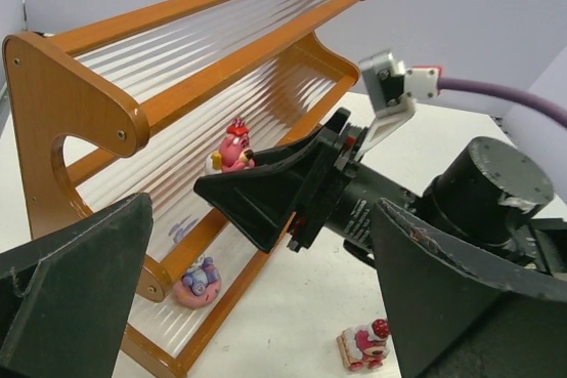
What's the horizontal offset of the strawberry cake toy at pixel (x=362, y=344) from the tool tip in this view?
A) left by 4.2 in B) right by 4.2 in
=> B) right by 4.2 in
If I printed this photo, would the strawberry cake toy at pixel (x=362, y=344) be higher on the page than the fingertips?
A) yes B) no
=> B) no
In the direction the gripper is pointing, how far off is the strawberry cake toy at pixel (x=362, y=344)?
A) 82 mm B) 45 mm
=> B) 45 mm
